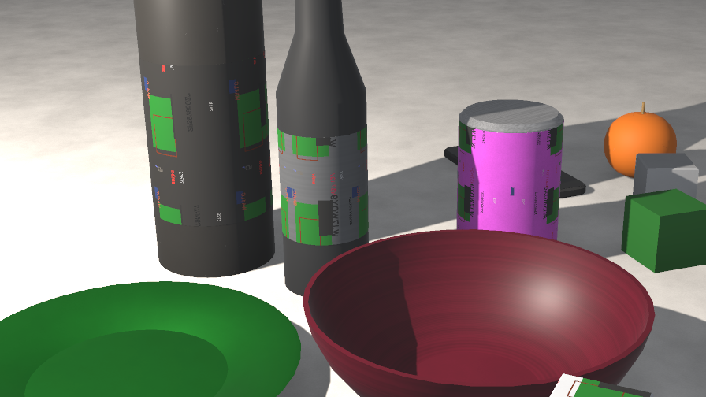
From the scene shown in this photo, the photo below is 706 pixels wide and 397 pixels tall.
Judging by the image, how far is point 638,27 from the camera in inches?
60.53

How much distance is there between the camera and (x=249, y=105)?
675 mm

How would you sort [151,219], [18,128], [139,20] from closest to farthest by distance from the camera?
[139,20] < [151,219] < [18,128]

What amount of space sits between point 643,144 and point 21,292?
1.717 ft

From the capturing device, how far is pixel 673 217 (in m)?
0.685

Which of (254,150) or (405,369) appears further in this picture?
(254,150)

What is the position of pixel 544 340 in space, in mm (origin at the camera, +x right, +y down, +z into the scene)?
(114, 85, 584)

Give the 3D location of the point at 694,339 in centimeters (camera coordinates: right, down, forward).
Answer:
(21.1, 8.7, 60.5)

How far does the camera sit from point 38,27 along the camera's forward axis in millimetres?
1645

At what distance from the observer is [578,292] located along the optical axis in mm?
585

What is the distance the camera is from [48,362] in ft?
1.925

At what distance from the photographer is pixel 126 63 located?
137.1 cm

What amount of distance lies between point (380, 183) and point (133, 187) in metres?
0.223

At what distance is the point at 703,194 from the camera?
0.841 meters

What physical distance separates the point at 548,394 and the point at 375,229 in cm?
34.4

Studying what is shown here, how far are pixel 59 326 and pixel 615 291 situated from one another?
1.118ft

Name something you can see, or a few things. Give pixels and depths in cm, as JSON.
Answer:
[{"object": "bowl", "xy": [475, 315], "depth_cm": 60.8}, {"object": "block", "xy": [664, 230], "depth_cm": 68.6}, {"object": "can", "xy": [510, 167], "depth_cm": 67.1}]

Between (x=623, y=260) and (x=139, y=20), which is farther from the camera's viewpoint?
(x=623, y=260)
